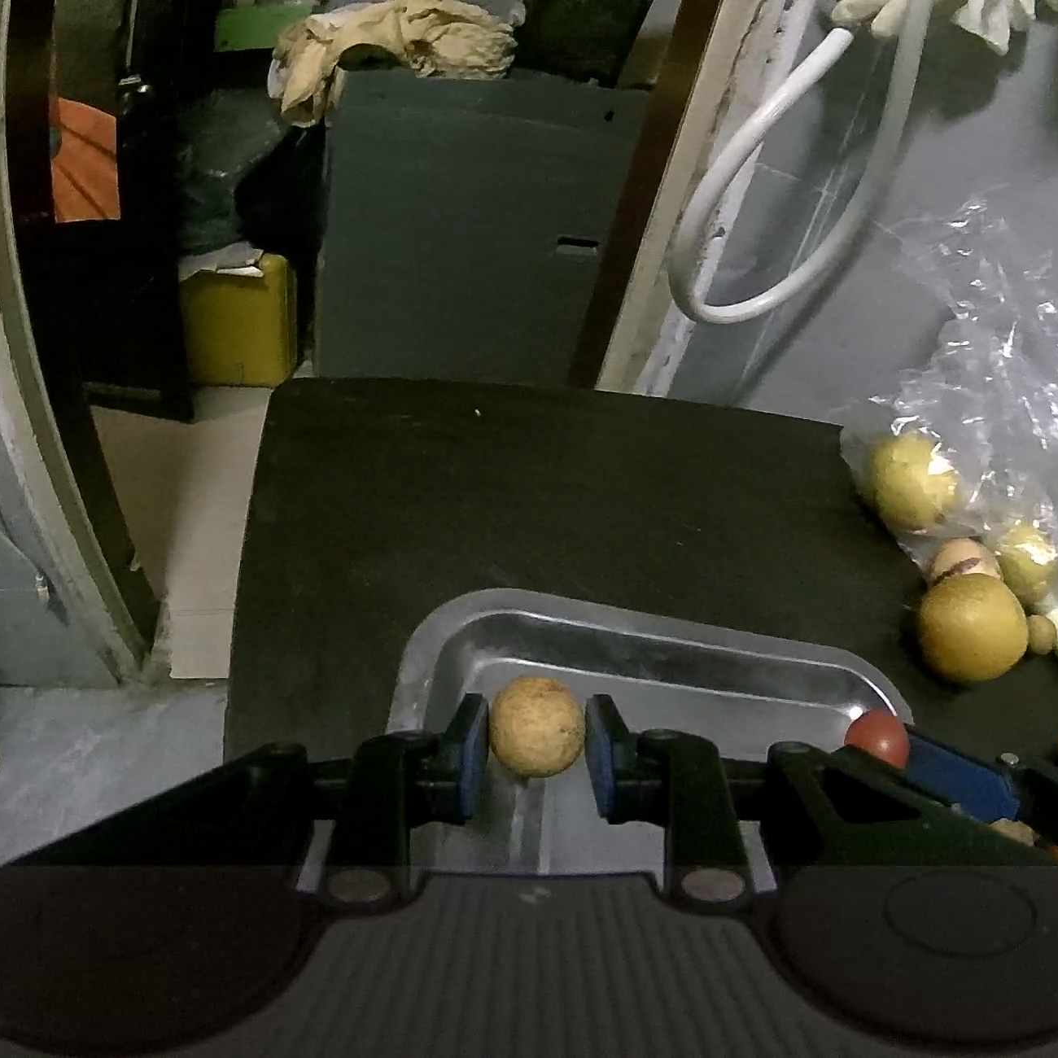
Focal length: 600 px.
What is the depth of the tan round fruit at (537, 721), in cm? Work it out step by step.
True size ≈ 2.5 cm
Edges: (537, 677), (537, 776)
Size in pixels = 776 - 677 = 99 px
Depth = focal length * true size / size in pixels = 600 * 2.5 / 99 = 15.2 cm
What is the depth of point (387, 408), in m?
0.285
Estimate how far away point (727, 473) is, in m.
0.317
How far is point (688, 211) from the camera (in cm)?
38.3
